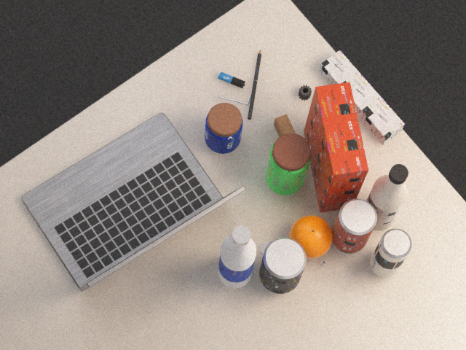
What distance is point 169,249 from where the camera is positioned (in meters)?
2.281

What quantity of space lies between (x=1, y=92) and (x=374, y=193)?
1.479 metres

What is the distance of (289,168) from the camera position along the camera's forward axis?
2193 mm

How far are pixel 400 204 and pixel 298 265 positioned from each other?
205 millimetres

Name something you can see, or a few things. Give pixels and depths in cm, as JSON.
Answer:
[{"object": "bottle", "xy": [389, 196], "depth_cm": 215.9}, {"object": "can", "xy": [354, 225], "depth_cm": 218.3}]

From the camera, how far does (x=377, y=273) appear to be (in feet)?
7.438

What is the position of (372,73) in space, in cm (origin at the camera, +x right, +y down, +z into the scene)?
(37.5, -27.3, 343.5)

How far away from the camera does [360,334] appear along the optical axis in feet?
7.367

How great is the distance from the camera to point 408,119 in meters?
3.395

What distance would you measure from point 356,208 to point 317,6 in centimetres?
139.9

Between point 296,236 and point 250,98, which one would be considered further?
point 250,98

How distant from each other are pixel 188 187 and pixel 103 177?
155 millimetres

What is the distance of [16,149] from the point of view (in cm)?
331.6

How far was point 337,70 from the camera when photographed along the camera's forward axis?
237.2 cm

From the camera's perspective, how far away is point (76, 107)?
336.3cm

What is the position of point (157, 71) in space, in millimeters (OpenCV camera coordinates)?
(-141, -194, 2395)
